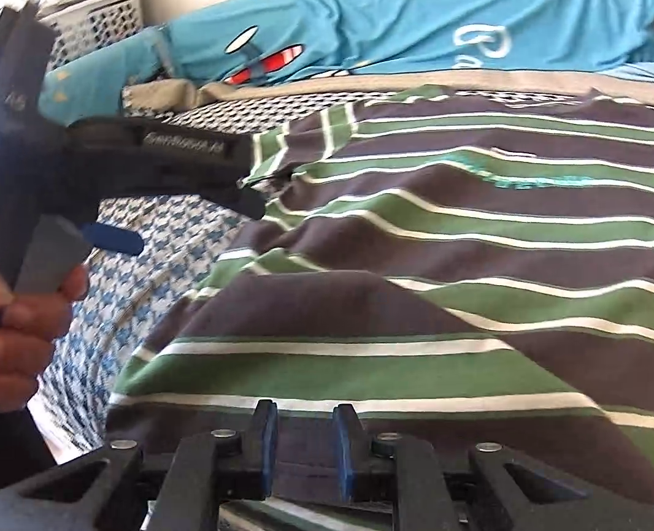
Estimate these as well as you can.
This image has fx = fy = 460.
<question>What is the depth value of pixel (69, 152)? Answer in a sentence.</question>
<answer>The camera is 0.162 m from pixel (69, 152).</answer>
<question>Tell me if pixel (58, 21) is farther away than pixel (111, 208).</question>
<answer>yes</answer>
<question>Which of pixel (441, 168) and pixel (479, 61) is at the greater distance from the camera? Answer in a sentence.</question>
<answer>Pixel (479, 61) is more distant.</answer>
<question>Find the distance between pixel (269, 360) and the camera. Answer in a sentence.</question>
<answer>It's roughly 0.223 m from the lens.</answer>
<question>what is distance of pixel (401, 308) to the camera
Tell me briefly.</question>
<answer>Around 0.213 m.</answer>
